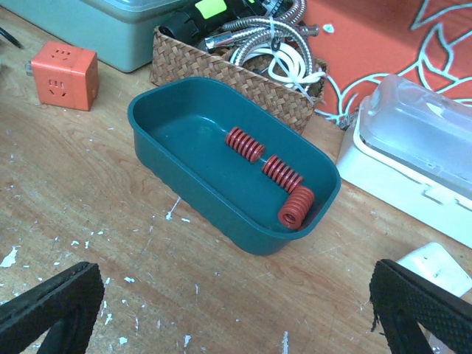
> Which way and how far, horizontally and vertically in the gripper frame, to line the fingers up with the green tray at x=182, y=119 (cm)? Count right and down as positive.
-8.0, +4.2
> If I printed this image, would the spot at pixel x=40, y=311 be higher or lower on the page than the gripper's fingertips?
lower
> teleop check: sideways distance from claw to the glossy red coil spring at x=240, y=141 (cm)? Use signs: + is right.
+0.2
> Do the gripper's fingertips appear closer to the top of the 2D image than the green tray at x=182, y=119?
no
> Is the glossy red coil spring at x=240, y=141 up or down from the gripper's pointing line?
down
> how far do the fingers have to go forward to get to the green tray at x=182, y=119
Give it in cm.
33.1
